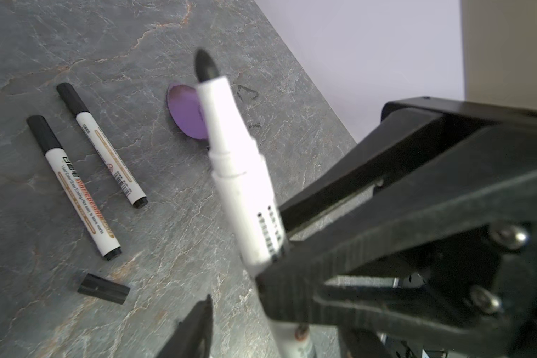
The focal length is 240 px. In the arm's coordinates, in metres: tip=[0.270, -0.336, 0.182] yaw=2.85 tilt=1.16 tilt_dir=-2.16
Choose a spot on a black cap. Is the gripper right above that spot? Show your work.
Black cap: at (37, 123)
Where the gripper would land: (163, 339)
Error right in the image ≈ -0.146 m
Error up in the image ≈ 0.147 m
Image right, in the arm's axes = (cos(yaw), sin(yaw)) = (cos(2.85), sin(2.85)) = (-0.958, 0.287)
Image up, in the arm's axes = (-sin(yaw), cos(yaw)) = (-0.287, -0.958)
Move = error right × image right + error up × image up = -0.146 × (-0.958, 0.287) + 0.147 × (-0.287, -0.958) = (0.098, -0.183) m
Target = tip + move = (0.270, -0.336) + (0.098, -0.183) = (0.368, -0.519) m
Length of the move = √(0.098² + (-0.183)²) = 0.208 m
Lined up (within 0.02 m)? 0.208 ≥ 0.02, so no
